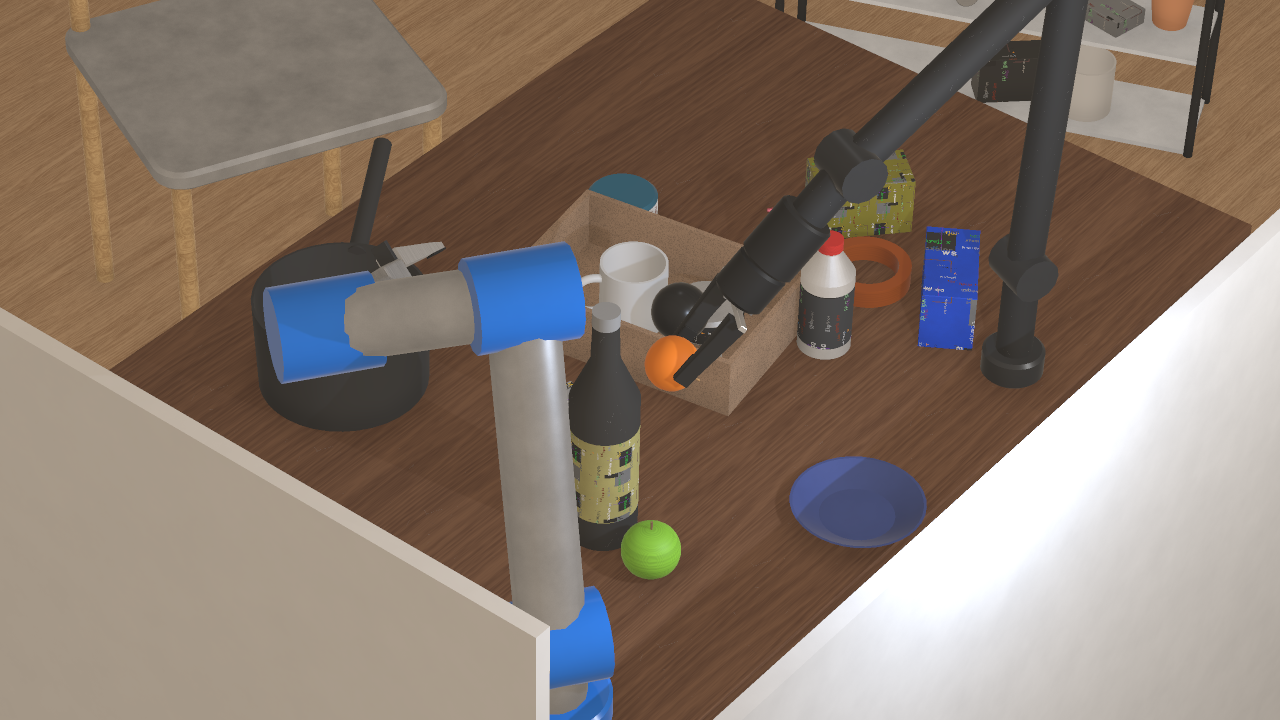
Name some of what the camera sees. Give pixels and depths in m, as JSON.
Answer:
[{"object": "mug", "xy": [631, 280], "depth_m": 4.078}, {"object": "ball", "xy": [674, 306], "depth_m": 3.948}]

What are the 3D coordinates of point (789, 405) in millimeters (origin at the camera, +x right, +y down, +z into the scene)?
(169, 51, 3954)

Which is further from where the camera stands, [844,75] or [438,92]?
[438,92]

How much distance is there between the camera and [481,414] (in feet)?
12.897

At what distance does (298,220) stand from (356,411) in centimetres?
161.0

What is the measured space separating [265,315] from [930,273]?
0.917m

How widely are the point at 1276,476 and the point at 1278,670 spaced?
0.409 meters

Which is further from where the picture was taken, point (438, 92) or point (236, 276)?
point (236, 276)

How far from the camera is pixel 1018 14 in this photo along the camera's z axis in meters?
3.634

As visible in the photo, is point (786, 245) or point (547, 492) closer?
point (547, 492)

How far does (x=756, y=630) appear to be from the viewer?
12.046ft

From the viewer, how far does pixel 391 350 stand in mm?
3384

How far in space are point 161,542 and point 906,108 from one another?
0.886m

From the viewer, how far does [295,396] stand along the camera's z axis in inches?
152.94

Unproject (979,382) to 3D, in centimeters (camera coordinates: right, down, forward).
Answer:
(38.8, 2.6, 399.2)

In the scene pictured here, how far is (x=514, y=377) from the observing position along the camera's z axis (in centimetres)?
336.4

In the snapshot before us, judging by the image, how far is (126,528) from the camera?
3561 mm

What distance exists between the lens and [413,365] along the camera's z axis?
12.792 ft
